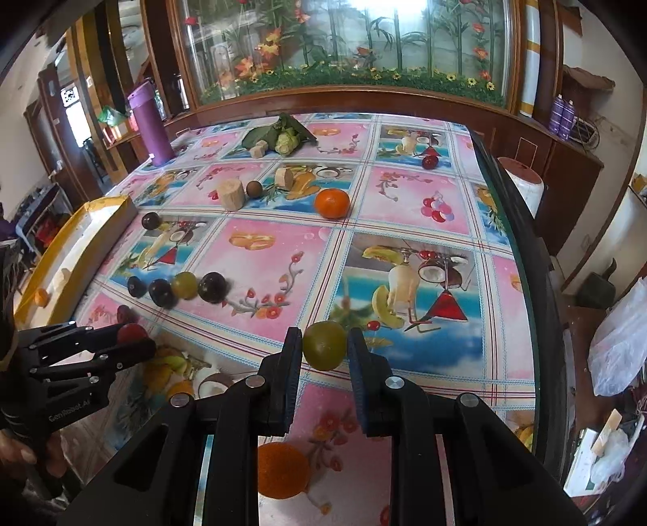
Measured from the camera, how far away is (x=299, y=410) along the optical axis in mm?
140

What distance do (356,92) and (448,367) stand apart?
3.945 feet

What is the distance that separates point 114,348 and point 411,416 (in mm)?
183

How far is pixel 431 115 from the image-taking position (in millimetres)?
921

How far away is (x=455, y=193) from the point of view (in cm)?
27.6

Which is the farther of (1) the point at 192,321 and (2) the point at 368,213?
(2) the point at 368,213

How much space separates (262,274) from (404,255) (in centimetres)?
12.9

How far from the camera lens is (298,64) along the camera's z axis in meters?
0.960

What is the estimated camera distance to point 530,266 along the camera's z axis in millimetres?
187

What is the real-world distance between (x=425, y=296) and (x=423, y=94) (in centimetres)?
112.1

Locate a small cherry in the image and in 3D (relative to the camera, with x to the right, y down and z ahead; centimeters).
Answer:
[430, 162], at (15.5, -15.4, 30.8)

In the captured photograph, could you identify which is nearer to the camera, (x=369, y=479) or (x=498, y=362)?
(x=369, y=479)

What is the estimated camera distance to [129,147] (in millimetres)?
1498

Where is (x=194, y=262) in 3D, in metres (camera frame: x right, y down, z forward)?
(-0.133, -0.008, 0.236)

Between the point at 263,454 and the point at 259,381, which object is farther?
the point at 263,454

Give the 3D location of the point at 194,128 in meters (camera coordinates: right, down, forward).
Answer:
(-0.806, -0.898, 1.239)

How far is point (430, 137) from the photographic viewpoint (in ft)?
1.193

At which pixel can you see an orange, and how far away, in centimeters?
(281, 469), 9.5 centimeters

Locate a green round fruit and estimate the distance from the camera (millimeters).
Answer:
[324,344], 118 millimeters

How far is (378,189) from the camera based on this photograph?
0.942ft
